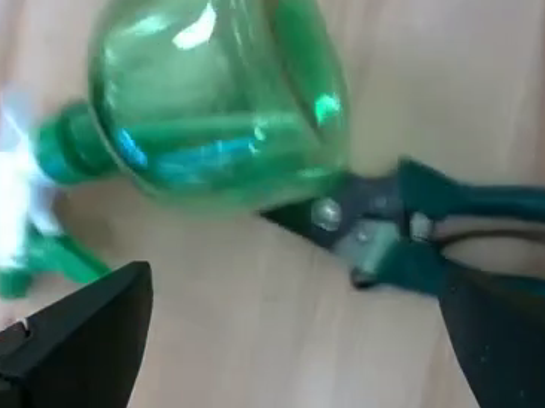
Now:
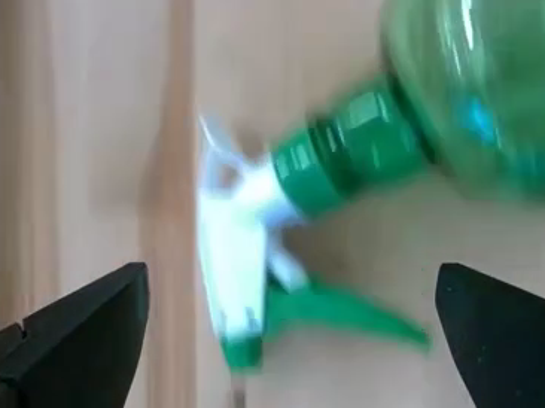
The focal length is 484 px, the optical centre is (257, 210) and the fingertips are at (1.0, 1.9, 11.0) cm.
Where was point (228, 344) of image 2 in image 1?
out of view
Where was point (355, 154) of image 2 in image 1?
[78, 146]
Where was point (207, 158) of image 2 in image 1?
[1, 126]
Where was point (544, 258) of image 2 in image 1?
[260, 261]
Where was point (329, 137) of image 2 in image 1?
[68, 130]
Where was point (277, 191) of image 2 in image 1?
[35, 161]
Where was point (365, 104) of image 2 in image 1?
[82, 116]
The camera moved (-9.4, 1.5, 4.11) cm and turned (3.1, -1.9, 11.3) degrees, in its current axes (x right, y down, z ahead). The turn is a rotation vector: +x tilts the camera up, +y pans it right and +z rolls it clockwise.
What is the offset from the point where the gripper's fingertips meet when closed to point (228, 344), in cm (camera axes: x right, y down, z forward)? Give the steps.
In image 1: out of view, so can't triangulate
Estimated depth ≈ 17.4 cm
Right of the camera = (x - centre x) · depth / focal length = (228 - 257) · 17.4 / 484 = -1.0 cm
Down from the camera = (y - centre y) · depth / focal length = (344 - 210) · 17.4 / 484 = 4.8 cm
Offset = (right, down, depth) - fingertips = (-1.0, 4.8, 17.4) - (1.0, 1.9, 11.0) = (-2.0, 2.9, 6.4) cm
Between the fingers? no
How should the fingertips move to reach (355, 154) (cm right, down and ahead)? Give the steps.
In image 1: (78, 146)
Lens distortion: small
Without the rotation = (78, 146) rotated by (-3.1, 1.9, -11.3) degrees = (90, 207)
Parallax in x = 90 - 355 = -265 px
Pixels from centre = 90 - 257 = -167 px
Depth = (focal length · move right - pixels from centre · move ahead) / parallax = (484 · (-9.4) - (-167) · 4.11) / (-265) = (-4549.6 - (-686.37)) / (-265) = -3863.23 / (-265) = 14.6 cm
Right of the camera = (x - centre x) · depth / focal length = (355 - 257) · 14.6 / 484 = 3.0 cm
Down from the camera = (y - centre y) · depth / focal length = (154 - 210) · 14.6 / 484 = -1.7 cm
Offset = (right, down, depth) - fingertips = (3.0, -1.7, 14.6) - (1.0, 1.9, 11.0) = (2.0, -3.6, 3.6) cm
Between the fingers? no
